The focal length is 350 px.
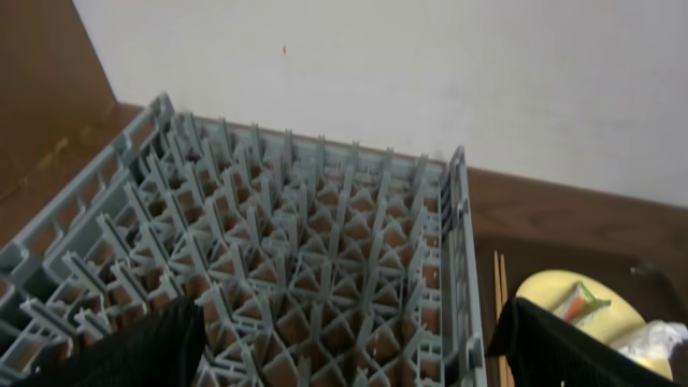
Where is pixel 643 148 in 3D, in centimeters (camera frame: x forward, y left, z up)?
(57.6, -49.4, 7.6)

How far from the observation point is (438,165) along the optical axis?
2.142 ft

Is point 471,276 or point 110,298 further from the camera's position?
point 110,298

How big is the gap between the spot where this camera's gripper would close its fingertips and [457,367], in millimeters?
335

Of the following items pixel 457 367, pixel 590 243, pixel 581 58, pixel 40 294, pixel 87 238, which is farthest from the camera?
pixel 590 243

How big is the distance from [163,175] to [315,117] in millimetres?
272

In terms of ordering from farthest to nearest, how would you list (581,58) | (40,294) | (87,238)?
(581,58), (87,238), (40,294)

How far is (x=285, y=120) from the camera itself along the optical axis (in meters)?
0.656

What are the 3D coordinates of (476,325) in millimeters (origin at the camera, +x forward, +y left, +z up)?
(347, -130, -131)

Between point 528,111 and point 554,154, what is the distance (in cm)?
10.7

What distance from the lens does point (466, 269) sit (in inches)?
15.92

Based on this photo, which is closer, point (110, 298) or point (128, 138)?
point (110, 298)

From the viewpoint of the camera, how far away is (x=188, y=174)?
488 mm

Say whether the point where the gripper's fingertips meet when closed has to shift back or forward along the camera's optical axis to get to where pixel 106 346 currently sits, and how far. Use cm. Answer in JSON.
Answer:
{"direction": "back", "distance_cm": 3.1}

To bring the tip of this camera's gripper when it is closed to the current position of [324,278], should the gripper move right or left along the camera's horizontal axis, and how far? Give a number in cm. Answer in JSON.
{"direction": "left", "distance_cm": 2.7}

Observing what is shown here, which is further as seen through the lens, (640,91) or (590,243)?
(590,243)

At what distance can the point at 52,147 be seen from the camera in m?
0.582

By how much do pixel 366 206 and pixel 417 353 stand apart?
229 millimetres

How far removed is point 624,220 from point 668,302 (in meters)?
0.156

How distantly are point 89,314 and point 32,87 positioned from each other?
41.2cm

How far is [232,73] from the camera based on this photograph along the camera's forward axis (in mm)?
602

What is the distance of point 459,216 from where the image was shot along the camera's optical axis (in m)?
0.467

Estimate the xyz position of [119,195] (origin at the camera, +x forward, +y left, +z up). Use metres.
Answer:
(0.489, 0.320, -0.001)

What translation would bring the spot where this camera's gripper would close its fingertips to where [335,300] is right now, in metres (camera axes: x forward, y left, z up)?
(0.344, 0.013, -0.100)

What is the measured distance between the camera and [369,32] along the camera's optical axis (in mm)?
518

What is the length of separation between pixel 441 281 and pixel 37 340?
0.474 meters

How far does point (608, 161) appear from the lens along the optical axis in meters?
0.603
